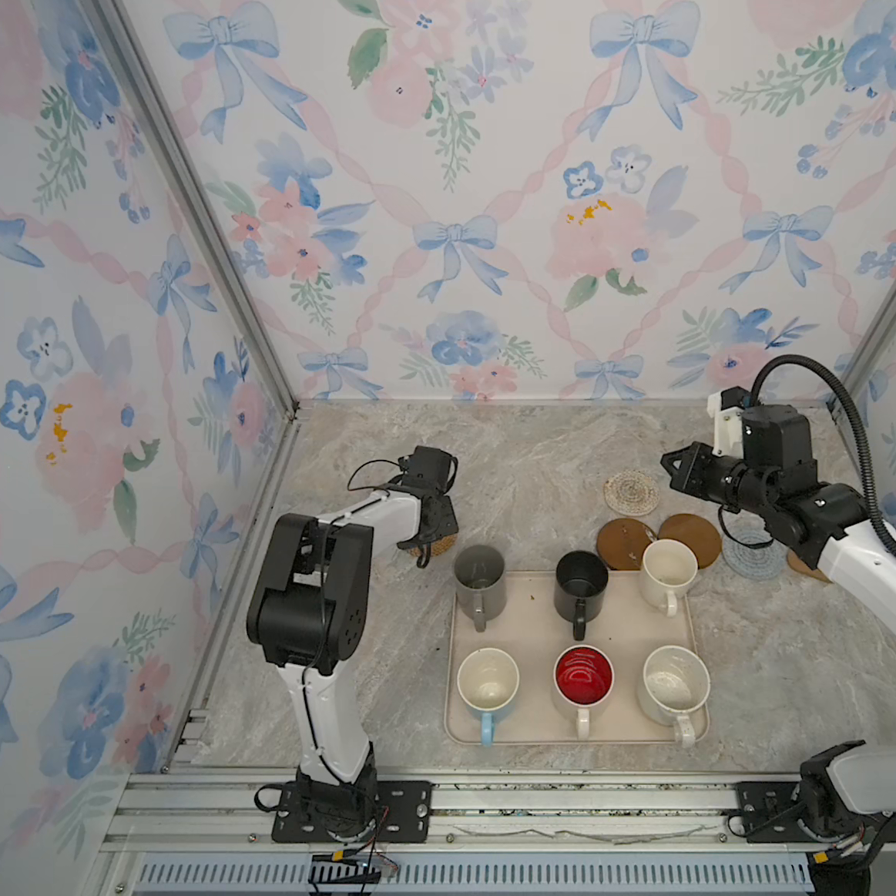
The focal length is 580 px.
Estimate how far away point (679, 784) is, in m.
0.79
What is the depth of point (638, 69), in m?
0.80
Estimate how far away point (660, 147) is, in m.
0.87
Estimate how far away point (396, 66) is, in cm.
79.1
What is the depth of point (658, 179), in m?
0.91
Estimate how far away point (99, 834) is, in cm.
73.4
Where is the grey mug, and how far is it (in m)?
(479, 569), 0.883 m
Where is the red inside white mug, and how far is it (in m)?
(584, 674), 0.854 m
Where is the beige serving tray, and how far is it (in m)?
(629, 628), 0.918 m
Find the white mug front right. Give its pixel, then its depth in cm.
(675, 680), 85.3 cm
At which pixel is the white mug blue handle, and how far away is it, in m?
(488, 680), 0.844 m
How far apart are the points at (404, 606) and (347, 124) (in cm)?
74.1
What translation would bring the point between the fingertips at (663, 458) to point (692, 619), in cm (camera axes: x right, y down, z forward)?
7.2, 25.5, 11.0
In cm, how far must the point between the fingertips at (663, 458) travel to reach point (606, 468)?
32.5
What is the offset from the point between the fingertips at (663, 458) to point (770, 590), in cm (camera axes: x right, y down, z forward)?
21.2, 21.8, 15.1
